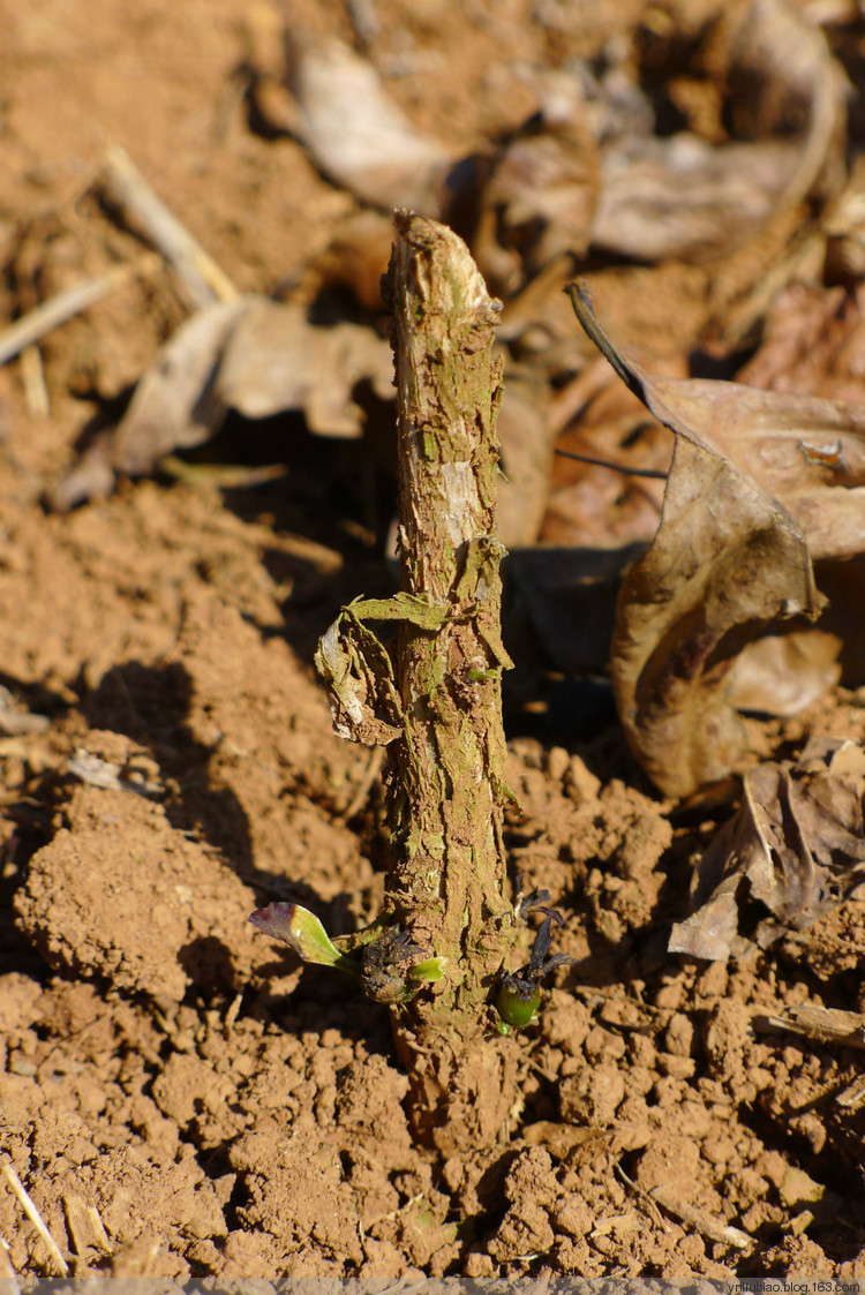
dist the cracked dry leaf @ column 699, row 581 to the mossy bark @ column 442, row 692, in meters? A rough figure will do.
0.05 m

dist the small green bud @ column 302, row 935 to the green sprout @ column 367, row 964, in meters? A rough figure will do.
0.01 m

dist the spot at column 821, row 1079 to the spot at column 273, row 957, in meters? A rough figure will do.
0.08 m

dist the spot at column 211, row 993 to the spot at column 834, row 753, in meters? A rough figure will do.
0.10 m

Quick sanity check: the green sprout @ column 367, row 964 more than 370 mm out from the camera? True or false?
false

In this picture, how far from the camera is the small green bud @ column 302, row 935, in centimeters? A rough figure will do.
17 cm

